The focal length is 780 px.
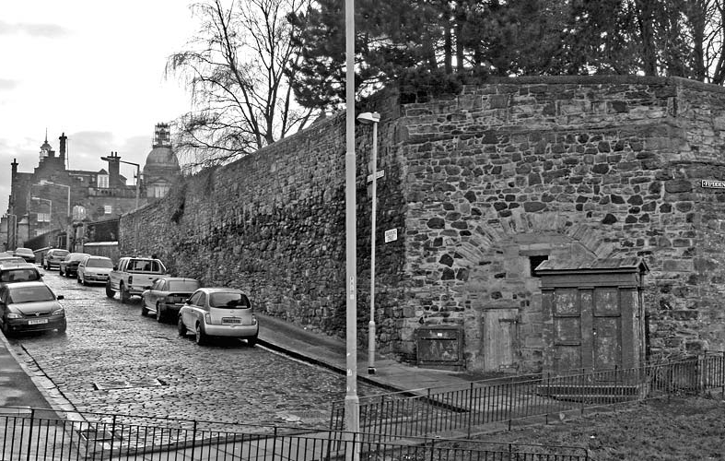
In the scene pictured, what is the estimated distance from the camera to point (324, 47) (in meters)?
22.3

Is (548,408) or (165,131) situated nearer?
(548,408)

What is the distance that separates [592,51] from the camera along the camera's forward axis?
25263mm

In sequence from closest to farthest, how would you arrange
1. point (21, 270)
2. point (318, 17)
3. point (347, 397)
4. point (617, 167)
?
point (347, 397) → point (617, 167) → point (318, 17) → point (21, 270)

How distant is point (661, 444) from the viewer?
37.5 ft

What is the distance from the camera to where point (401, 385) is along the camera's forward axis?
52.3ft

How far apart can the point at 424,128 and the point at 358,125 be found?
2871 mm

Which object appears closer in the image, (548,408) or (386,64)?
(548,408)

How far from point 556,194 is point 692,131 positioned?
3353 mm

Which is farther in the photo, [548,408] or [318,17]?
[318,17]

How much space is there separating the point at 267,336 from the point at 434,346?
5867 mm

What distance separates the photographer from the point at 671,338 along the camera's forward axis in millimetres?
17133

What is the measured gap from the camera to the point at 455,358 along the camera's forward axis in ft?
60.3

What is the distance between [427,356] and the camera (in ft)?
60.7

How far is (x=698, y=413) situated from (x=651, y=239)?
5.21 meters

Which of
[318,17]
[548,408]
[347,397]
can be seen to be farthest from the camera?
[318,17]

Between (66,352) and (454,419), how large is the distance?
10787 mm

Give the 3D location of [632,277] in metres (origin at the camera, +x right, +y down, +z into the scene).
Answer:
(4.94, 0.85, 14.18)

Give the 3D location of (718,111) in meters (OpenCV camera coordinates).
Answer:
(8.24, -2.77, 17.84)

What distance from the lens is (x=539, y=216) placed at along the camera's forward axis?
1840 centimetres

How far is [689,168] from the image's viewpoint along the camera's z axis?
57.4 feet

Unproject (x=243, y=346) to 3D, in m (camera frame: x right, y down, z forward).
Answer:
(-3.23, 3.15, 21.61)

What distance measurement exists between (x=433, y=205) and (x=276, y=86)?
20.3 m
